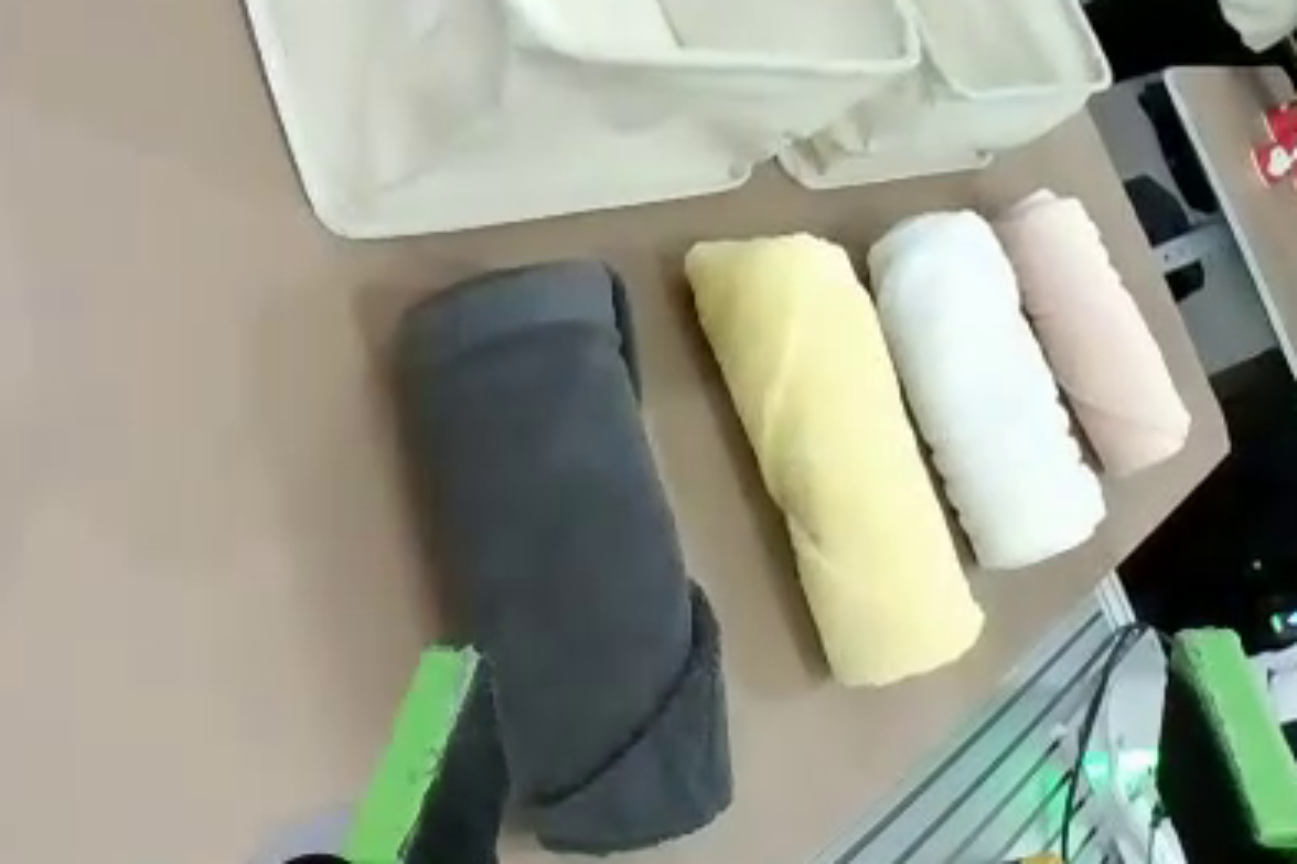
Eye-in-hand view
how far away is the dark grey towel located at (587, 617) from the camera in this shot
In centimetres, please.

About 38.6 centimetres from the camera.

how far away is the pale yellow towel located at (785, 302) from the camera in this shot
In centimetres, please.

About 55.1 centimetres from the camera.

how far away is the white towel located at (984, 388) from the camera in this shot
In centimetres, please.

About 66.4 centimetres from the camera.

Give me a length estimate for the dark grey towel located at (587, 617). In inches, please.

Approximately 7.8 inches.

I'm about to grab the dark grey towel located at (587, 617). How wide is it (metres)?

0.085 metres, roughly.

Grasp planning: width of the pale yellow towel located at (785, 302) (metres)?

About 0.072 metres across.

